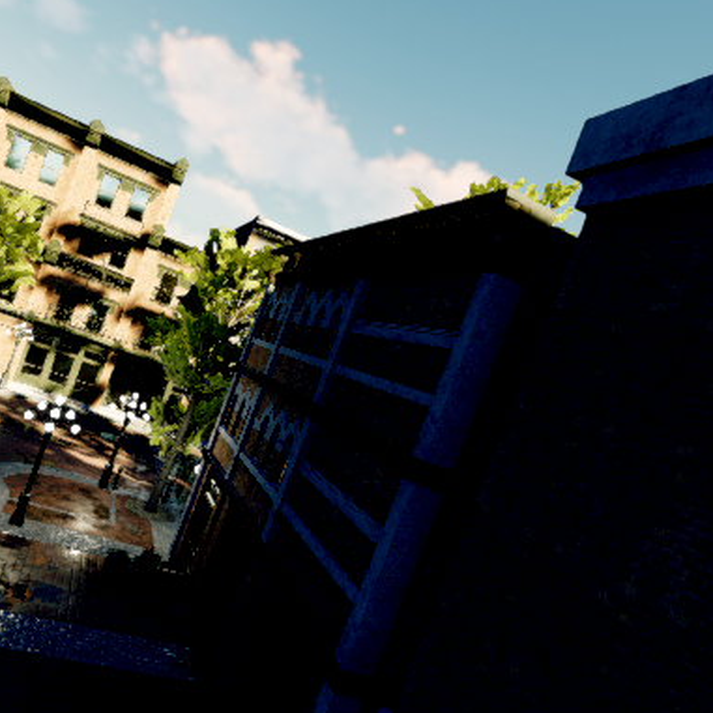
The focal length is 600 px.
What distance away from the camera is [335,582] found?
8.63 metres

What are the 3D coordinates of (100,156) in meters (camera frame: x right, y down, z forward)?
(-14.77, -11.37, 32.94)

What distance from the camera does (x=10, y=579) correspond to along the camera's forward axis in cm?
1238

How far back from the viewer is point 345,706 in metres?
7.50

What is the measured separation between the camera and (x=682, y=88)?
6.03m

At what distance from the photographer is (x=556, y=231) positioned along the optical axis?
25.4 feet

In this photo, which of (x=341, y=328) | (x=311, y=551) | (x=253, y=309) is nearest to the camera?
(x=311, y=551)

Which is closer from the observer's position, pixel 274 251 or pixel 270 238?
pixel 274 251

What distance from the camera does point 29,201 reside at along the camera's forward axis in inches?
1161

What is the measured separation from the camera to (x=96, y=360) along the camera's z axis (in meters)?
33.9

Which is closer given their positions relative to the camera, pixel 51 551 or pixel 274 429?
pixel 274 429

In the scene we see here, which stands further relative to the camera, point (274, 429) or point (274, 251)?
point (274, 251)

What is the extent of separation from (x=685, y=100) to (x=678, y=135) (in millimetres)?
366

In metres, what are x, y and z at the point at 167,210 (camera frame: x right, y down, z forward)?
(-11.33, -8.56, 34.49)

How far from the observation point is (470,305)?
7.89 metres

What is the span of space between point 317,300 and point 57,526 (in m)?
10.0

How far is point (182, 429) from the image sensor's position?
20350 millimetres

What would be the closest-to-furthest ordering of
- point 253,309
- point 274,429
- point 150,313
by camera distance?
point 274,429 < point 253,309 < point 150,313

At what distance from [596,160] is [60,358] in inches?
1301

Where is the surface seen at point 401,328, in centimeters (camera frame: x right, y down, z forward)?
(63, -42, 960)

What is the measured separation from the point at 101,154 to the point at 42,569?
1051 inches

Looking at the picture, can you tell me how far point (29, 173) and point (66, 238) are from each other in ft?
12.9

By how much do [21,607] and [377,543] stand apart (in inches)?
336
